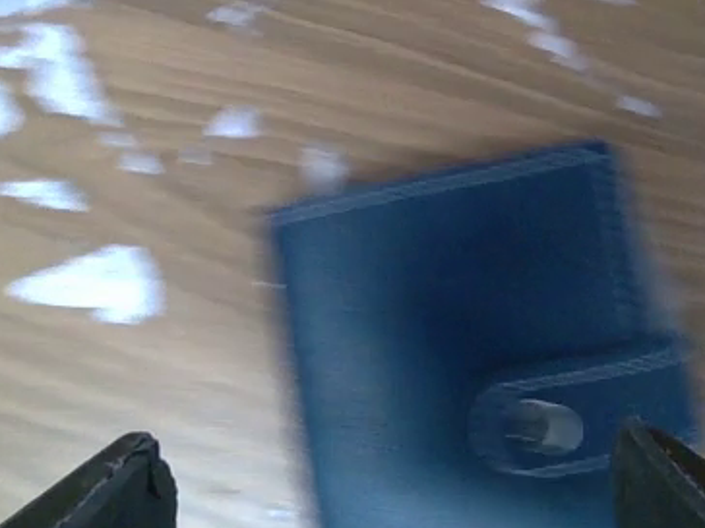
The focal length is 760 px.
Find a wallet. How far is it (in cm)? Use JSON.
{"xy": [479, 327], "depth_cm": 14.9}
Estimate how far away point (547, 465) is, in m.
0.144
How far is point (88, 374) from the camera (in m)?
0.178
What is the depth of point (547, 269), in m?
0.148
